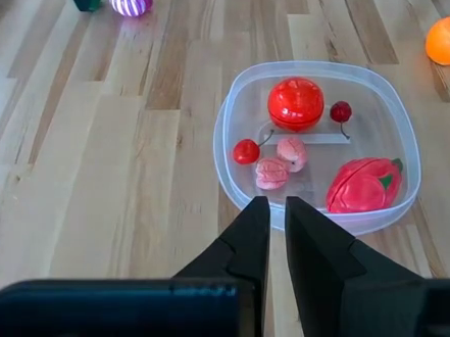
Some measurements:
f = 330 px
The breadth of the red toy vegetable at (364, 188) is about 55 mm.
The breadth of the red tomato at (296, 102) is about 53 mm.
